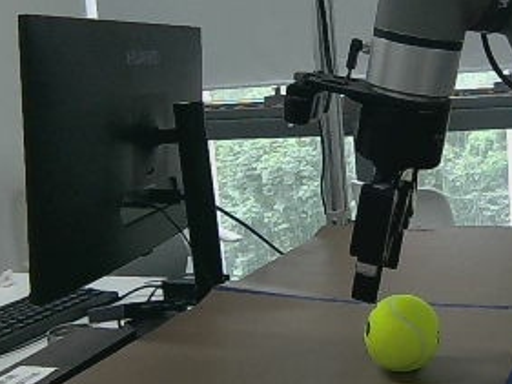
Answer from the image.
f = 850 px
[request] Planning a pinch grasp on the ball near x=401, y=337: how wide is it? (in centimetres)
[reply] 6.4
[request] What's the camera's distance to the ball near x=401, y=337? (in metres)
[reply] 0.727
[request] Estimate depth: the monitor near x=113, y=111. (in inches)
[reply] 42.0
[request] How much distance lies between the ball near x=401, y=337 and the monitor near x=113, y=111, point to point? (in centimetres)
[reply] 53.2
